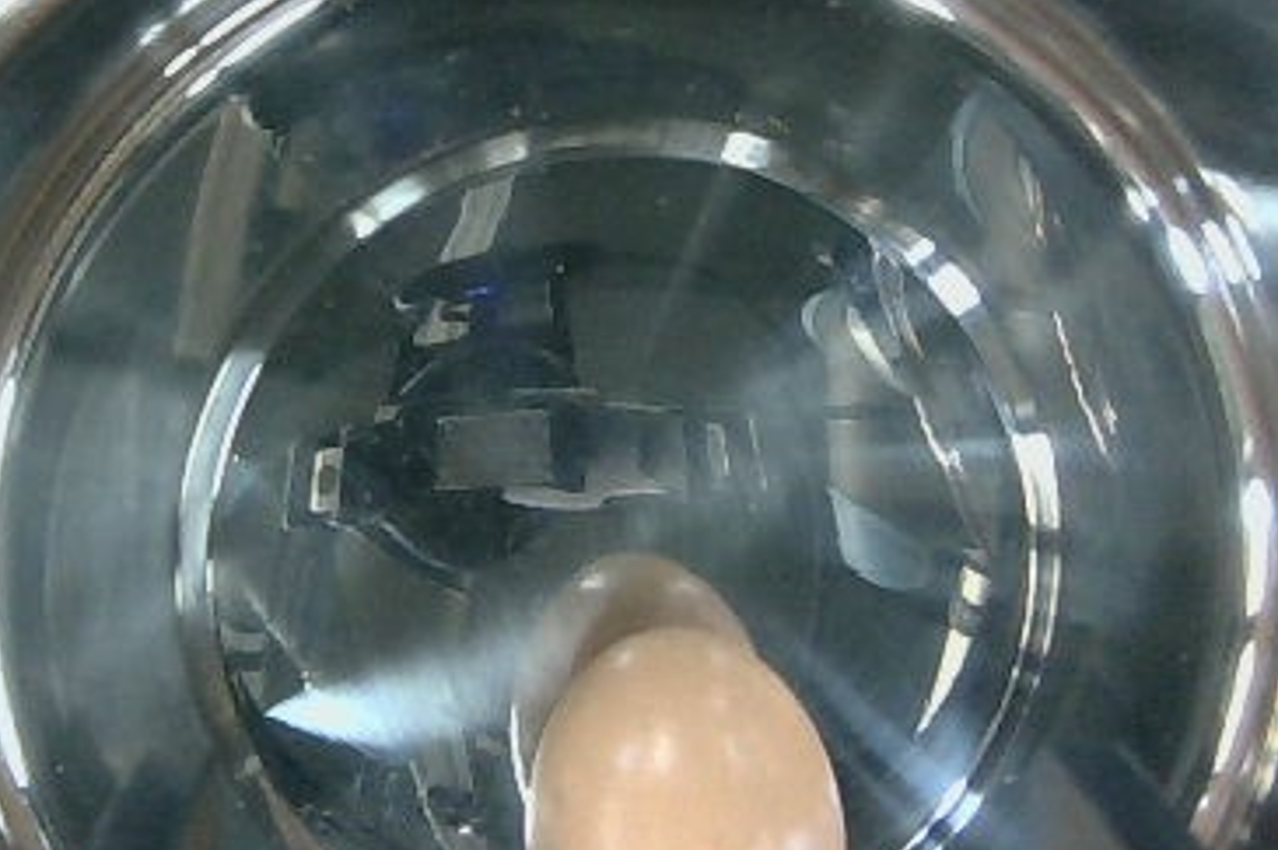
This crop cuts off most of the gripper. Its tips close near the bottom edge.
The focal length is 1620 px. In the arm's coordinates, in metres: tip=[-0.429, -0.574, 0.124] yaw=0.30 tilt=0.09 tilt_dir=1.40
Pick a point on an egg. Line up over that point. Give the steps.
Egg: pixel (684, 820)
Where the gripper would land: (551, 581)
Gap right in the image ≈ 0.014 m
Gap up in the image ≈ -0.021 m
Image right, in the arm's axes = (cos(yaw), sin(yaw)) = (cos(0.30), sin(0.30)) = (0.955, 0.296)
Image up, in the arm's axes = (-sin(yaw), cos(yaw)) = (-0.296, 0.955)
Move = gap right × image right + gap up × image up = 0.014 × (0.955, 0.296) + (-0.021) × (-0.296, 0.955) = (0.020, -0.016) m
New position = tip + move = (-0.429, -0.574) + (0.020, -0.016) = (-0.409, -0.590) m
Distance to move = √(0.020² + (-0.016)²) = 0.026 m
Lined up to begin with (within 0.02 m)? 0.026 ≥ 0.02, so no
